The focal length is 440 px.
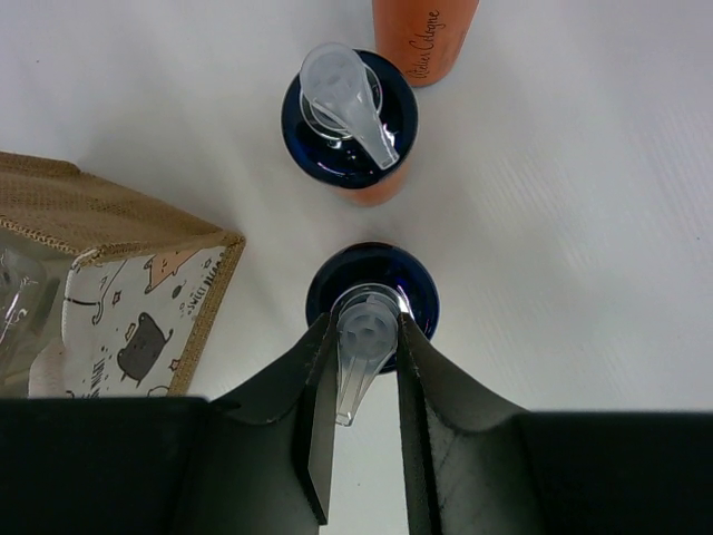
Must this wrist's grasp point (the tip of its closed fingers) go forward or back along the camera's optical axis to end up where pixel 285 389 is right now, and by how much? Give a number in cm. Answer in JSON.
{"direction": "back", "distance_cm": 6.5}

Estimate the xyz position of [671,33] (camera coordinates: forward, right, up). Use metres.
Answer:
(0.285, 0.204, 0.155)

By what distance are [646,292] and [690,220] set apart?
0.056m

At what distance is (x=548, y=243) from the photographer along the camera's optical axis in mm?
301

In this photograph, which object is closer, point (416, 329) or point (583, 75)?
point (416, 329)

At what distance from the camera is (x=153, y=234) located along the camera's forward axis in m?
0.246

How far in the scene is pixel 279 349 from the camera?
0.320m

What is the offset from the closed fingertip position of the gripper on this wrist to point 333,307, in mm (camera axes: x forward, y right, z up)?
(0, -11, 6)

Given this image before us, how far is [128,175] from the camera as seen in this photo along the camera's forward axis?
0.317 meters

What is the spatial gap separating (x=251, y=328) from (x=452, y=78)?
227 mm

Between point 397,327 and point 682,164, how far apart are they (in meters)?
0.270

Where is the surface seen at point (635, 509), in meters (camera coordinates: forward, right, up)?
(0.029, 0.018, -0.016)

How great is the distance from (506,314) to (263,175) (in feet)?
0.651

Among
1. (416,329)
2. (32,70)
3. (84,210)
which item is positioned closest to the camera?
(416,329)

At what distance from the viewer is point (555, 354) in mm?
306

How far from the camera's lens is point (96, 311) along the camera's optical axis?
0.188 metres

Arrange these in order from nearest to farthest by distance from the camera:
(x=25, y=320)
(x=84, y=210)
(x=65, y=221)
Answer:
(x=25, y=320)
(x=65, y=221)
(x=84, y=210)

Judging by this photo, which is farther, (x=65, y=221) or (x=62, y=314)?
(x=65, y=221)

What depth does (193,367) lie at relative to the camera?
1.057ft

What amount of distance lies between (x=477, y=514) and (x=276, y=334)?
0.280 metres

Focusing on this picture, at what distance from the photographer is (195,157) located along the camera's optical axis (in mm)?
312

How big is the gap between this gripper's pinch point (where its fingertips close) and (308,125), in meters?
0.077

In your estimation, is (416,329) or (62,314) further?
(62,314)

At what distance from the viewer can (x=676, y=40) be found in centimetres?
28.5

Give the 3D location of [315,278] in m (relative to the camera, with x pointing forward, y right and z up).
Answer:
(0.174, -0.019, -0.004)

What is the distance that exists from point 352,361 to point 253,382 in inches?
2.22

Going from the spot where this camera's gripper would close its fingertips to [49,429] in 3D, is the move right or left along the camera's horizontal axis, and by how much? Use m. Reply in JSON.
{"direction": "left", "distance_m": 0.025}
